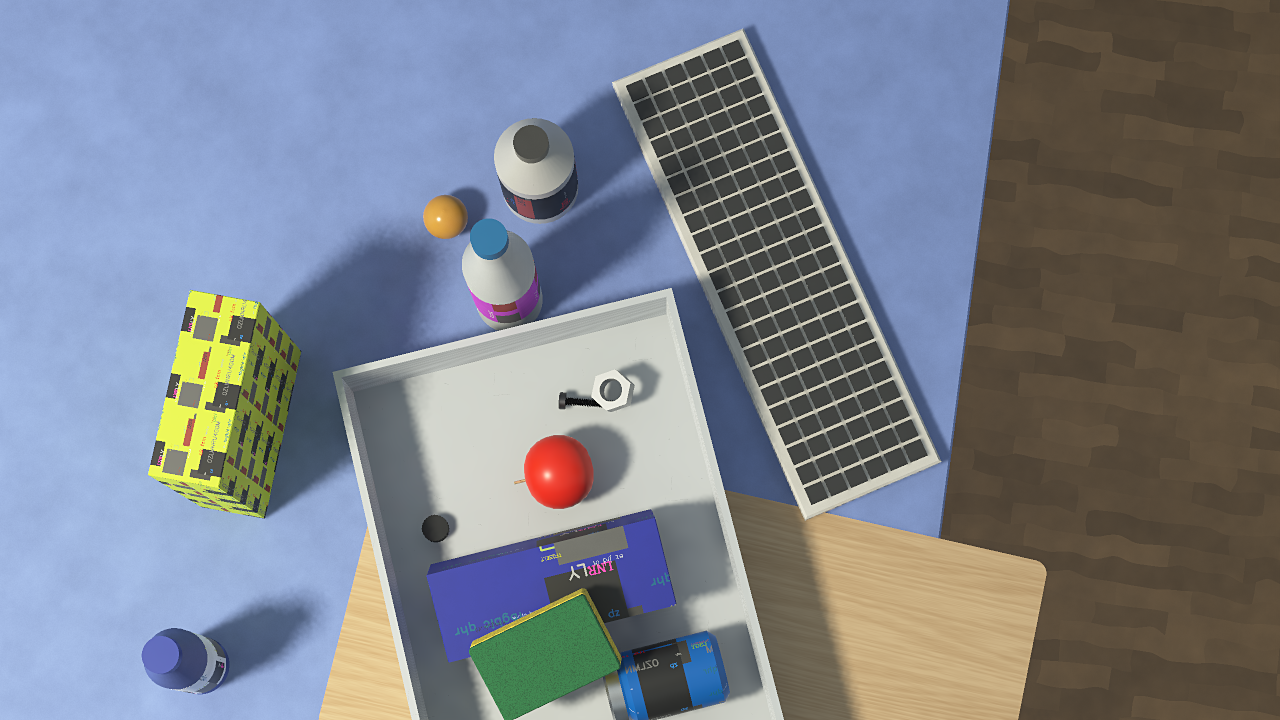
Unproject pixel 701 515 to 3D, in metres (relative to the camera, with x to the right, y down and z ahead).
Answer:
(0.054, 0.136, 1.949)

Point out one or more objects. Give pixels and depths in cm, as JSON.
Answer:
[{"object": "ball", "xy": [445, 216], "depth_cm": 196.7}, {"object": "jar", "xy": [668, 679], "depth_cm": 186.0}]

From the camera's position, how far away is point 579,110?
2025mm

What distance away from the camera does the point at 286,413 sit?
1.968 metres

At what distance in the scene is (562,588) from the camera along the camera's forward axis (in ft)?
6.121

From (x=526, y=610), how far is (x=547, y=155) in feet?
1.264

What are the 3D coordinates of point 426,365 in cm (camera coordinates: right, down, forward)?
(-18.7, 0.5, 194.3)

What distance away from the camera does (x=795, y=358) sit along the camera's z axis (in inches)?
77.17

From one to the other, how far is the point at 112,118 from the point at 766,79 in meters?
0.598

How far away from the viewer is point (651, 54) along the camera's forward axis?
203.4cm

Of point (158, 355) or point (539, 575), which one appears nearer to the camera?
point (539, 575)

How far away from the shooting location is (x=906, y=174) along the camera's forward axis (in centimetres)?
200.9

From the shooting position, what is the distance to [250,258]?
200.3 cm

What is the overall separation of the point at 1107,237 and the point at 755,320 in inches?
42.87

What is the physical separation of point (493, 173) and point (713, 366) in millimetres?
267

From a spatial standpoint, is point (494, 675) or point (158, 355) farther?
point (158, 355)

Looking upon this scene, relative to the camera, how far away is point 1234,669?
110.77 inches
